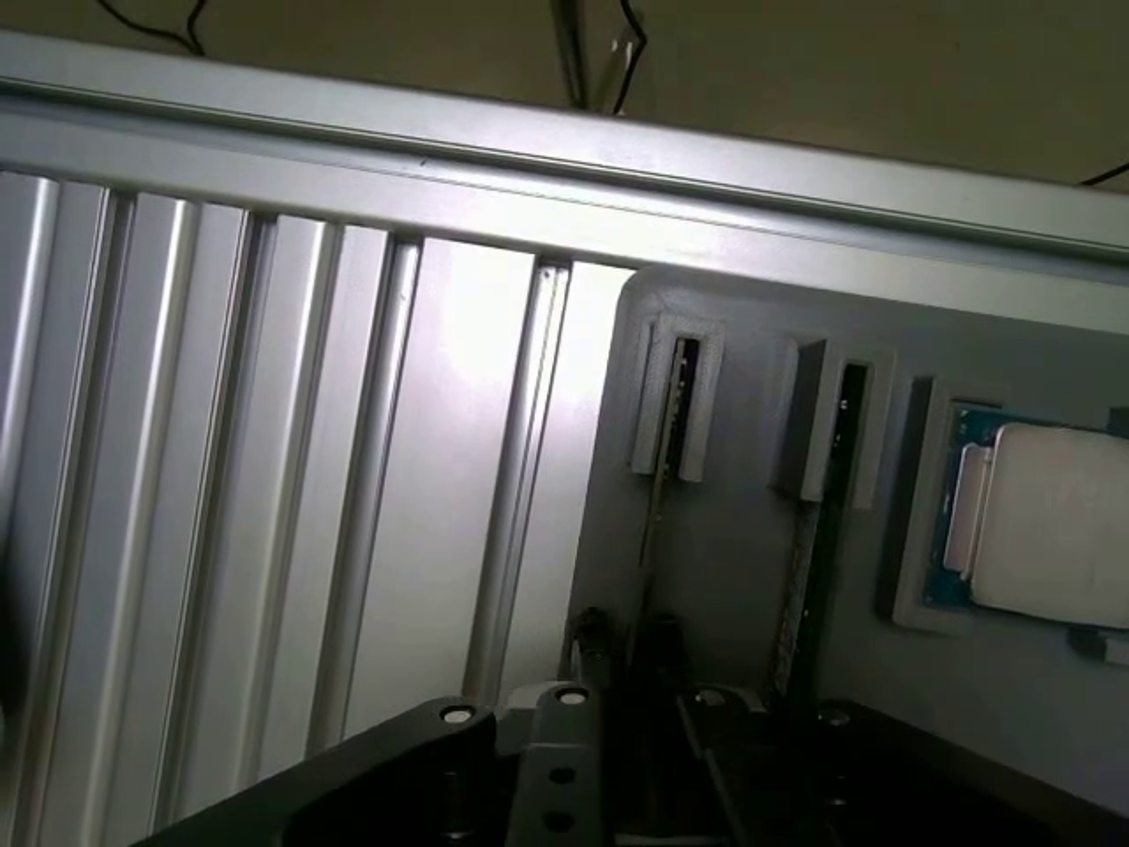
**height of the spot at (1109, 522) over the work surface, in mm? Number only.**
19

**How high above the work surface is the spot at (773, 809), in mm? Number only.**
101

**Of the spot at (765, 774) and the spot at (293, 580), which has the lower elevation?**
spot at (293, 580)

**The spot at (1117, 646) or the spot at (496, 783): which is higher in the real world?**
spot at (496, 783)

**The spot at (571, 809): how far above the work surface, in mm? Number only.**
101

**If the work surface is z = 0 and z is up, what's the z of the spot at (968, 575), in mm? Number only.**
18

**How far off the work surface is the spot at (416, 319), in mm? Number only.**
0

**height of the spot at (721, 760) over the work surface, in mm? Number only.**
91

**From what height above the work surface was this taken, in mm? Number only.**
177

